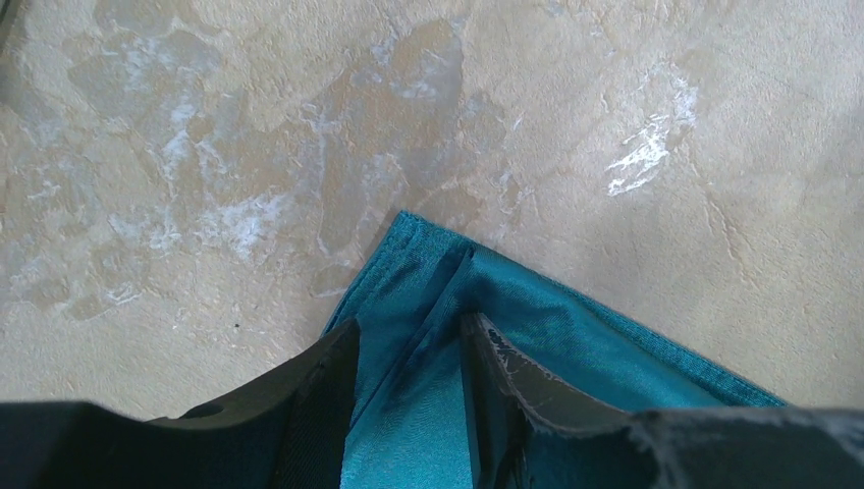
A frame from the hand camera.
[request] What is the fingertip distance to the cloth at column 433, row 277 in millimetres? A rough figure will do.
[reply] 16 millimetres away.
